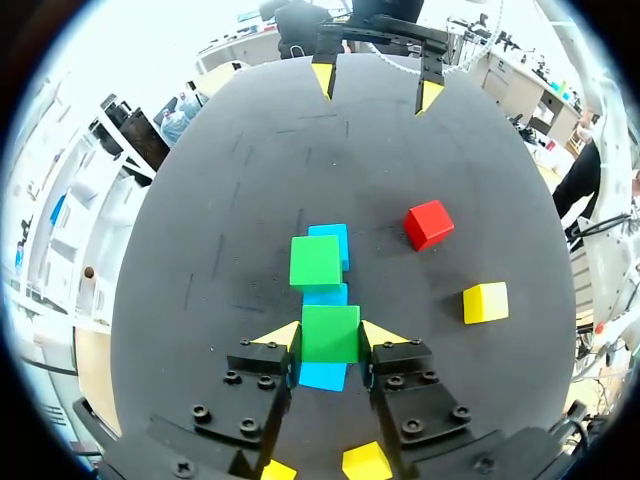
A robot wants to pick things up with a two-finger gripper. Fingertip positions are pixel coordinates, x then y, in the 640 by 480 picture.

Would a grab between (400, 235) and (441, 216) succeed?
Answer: Yes

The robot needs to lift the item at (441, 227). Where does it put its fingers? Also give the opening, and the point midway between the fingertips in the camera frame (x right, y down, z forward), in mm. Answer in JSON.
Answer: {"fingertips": [[401, 197], [450, 265]], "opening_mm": 80, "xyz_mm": [89, -14, 179]}

